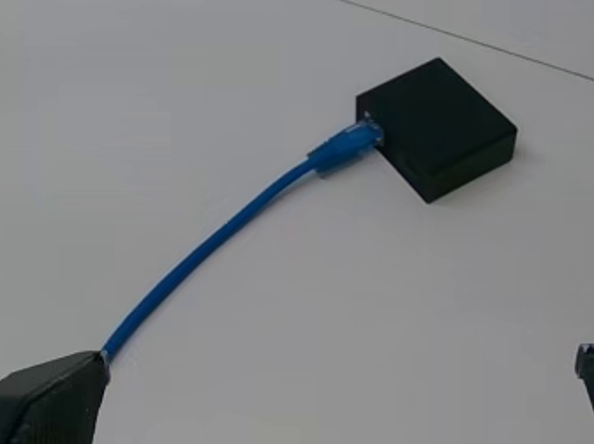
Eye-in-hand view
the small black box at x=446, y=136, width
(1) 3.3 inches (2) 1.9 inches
2

